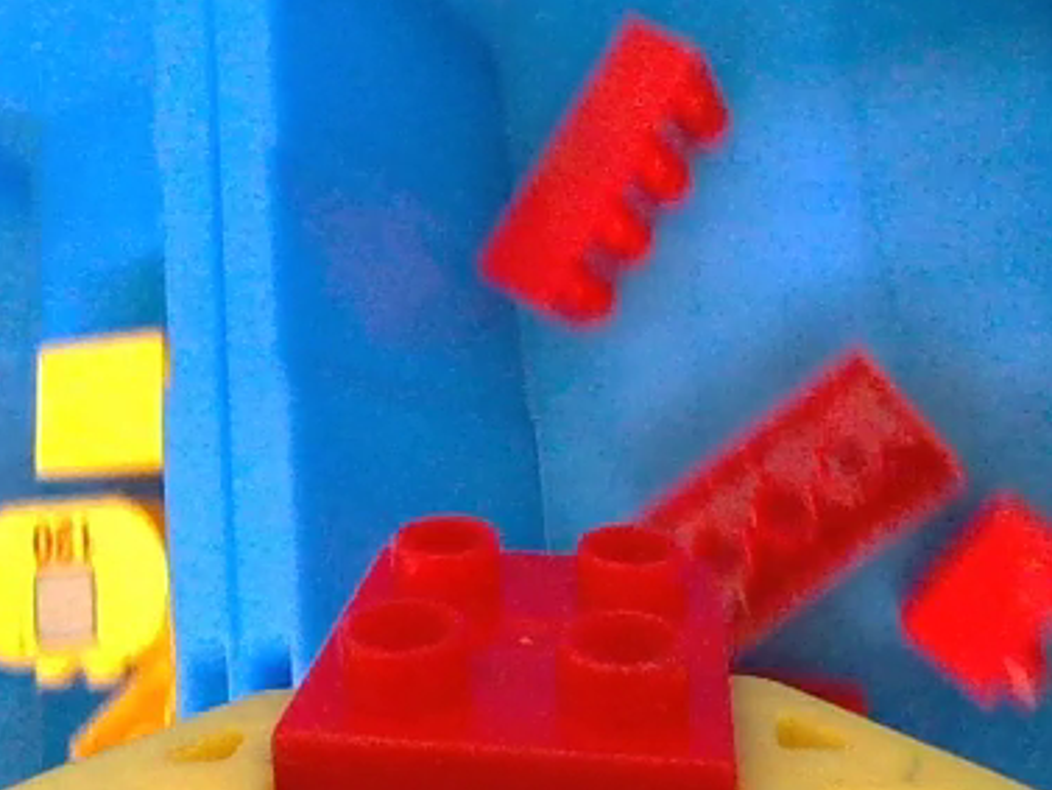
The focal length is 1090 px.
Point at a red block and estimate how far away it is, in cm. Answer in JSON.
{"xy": [503, 752], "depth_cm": 6.8}
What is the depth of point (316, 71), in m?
0.187
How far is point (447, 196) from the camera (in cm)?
23.4
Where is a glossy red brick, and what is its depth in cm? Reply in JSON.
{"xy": [844, 464], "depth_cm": 21.5}
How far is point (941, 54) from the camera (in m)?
0.240
